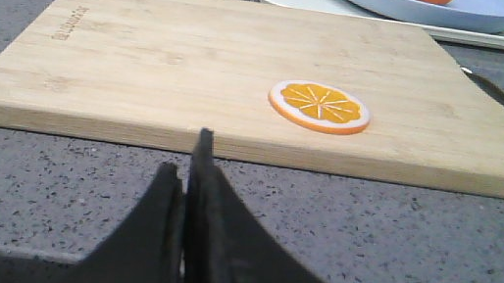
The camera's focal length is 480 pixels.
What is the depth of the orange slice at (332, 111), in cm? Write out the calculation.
Physical size ≈ 5.7 cm
Opposite edges: (271, 91), (367, 123)
Size in the image = √((367 - 271)² + (123 - 91)²) = 101 px
Distance = focal length × physical size / size in the image = 480 × 5.7 / 101 = 27.1 cm
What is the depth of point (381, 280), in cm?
19.6
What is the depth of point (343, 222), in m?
0.224
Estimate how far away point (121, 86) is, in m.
0.278
